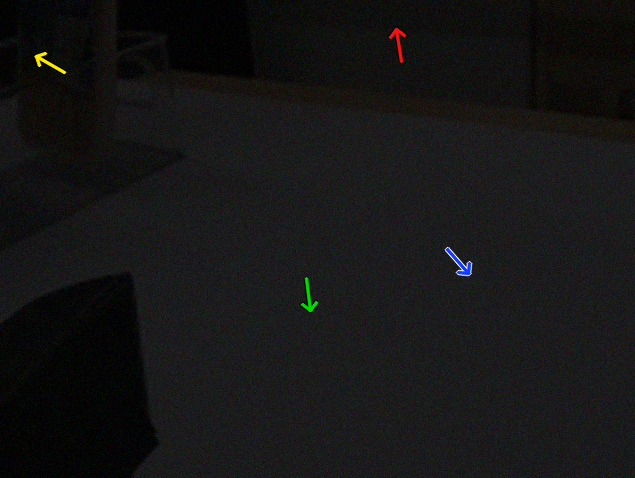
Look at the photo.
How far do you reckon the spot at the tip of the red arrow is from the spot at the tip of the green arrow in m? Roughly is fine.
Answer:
1.44 metres.
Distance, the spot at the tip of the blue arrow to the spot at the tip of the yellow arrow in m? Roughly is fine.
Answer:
0.28 metres.
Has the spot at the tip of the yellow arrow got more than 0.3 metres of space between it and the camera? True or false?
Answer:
True.
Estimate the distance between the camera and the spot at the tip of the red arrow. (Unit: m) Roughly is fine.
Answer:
1.64 metres.
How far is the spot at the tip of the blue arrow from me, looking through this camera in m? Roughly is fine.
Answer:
0.31 metres.
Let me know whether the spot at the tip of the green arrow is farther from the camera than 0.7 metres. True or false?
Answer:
False.
